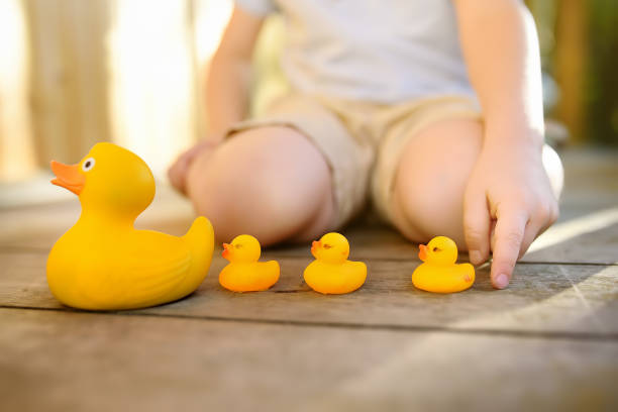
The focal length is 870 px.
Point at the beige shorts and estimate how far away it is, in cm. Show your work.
Pixel: (359, 140)
Opposite edges: (228, 134), (479, 118)
Apparent size = √((479 - 228)² + (134 - 118)²) = 252 px
Real size ≈ 21.4 cm
Depth = focal length · real size / apparent size = 870 · 21.4 / 252 = 73.9 cm
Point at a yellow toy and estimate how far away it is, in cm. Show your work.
Pixel: (116, 242)
Opposite edges: (76, 166), (161, 303)
Apparent size = √((161 - 76)² + (303 - 166)²) = 161 px
Real size ≈ 9.8 cm
Depth = focal length · real size / apparent size = 870 · 9.8 / 161 = 53.0 cm
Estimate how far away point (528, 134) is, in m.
0.607
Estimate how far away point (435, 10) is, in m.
0.767
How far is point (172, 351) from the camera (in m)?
0.481
